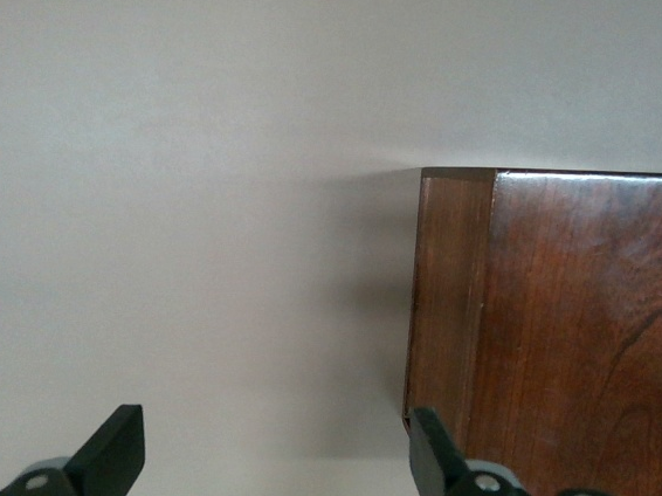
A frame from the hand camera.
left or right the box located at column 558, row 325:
right
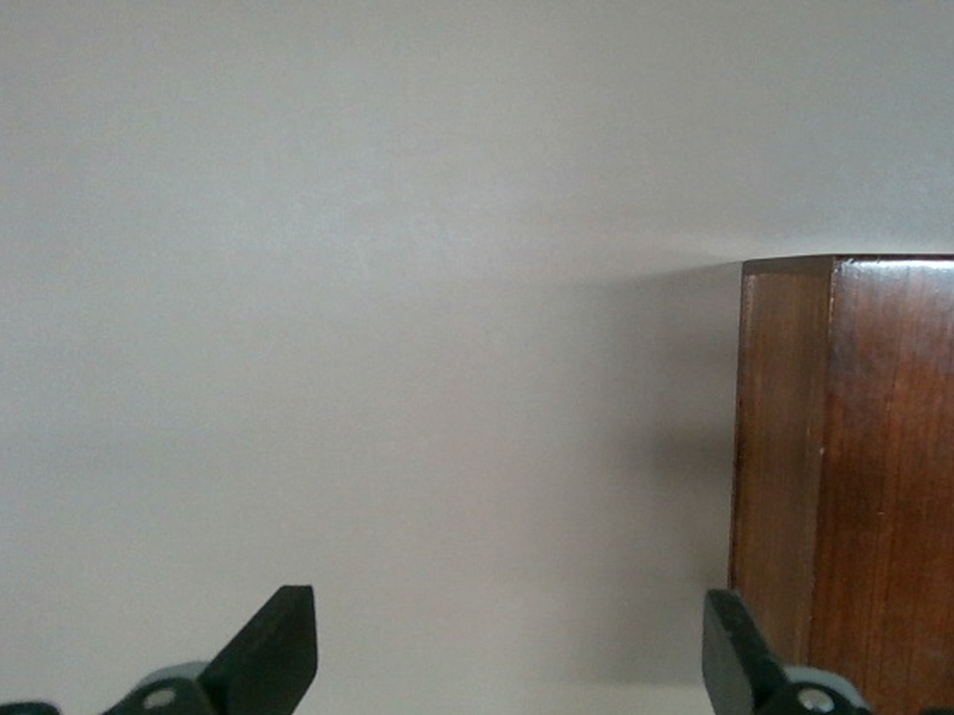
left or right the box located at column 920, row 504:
right
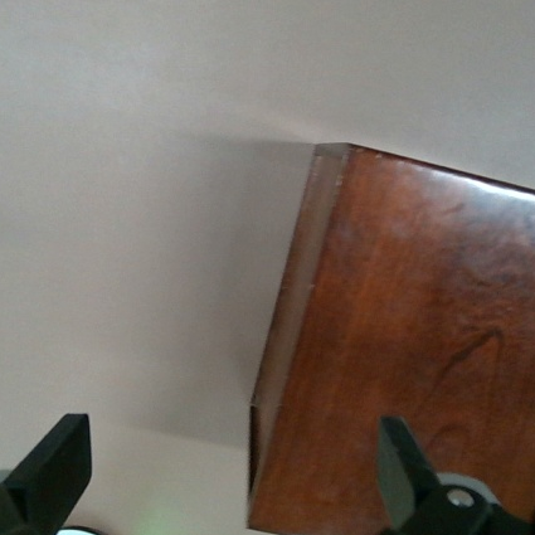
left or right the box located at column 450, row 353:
right
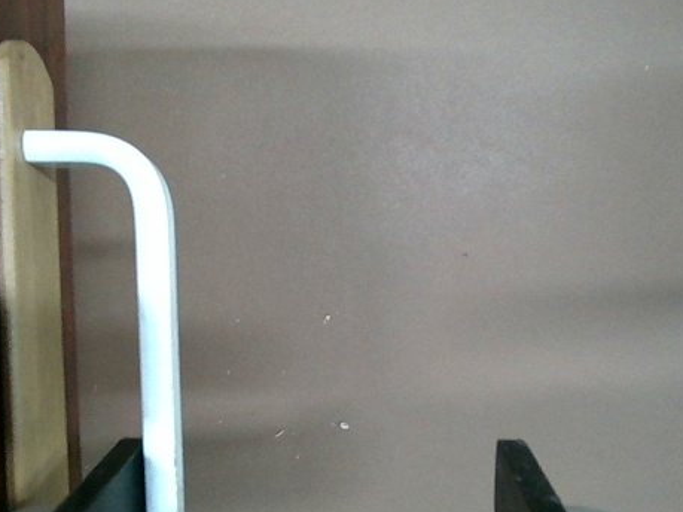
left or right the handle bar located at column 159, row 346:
left
